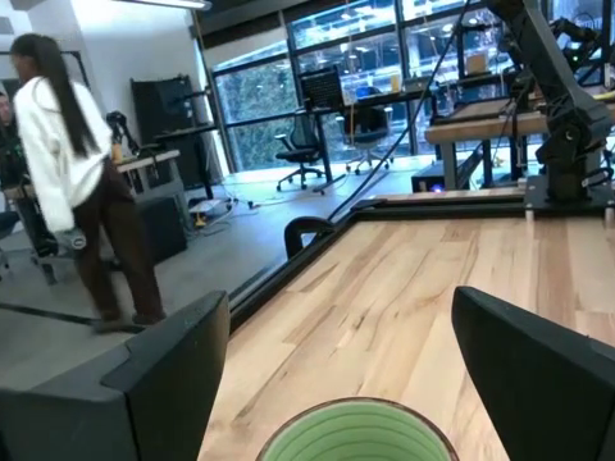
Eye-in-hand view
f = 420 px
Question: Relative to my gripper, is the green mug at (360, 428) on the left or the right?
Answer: right

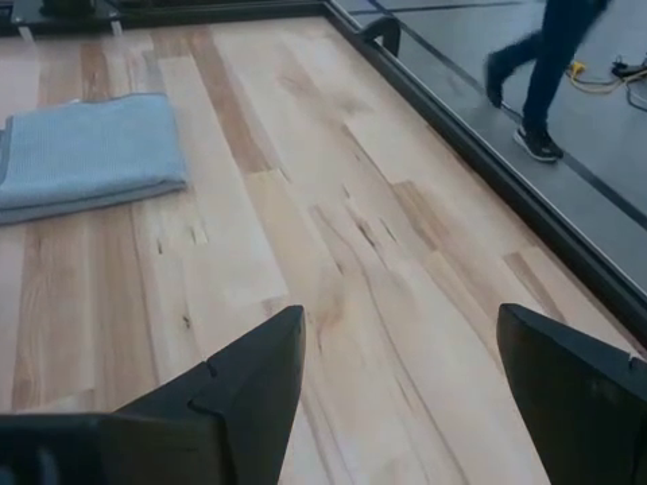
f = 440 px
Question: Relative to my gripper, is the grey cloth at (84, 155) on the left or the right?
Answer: left

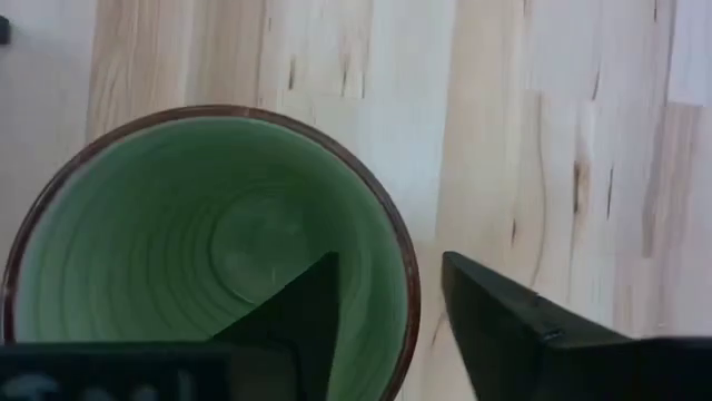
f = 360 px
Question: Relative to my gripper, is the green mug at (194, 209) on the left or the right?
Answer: left

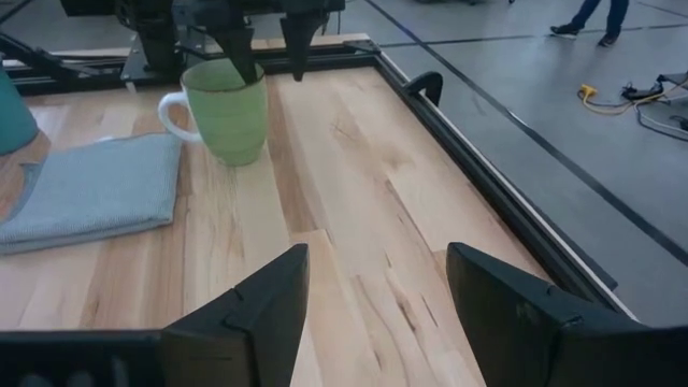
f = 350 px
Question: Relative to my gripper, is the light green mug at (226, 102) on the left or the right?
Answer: left

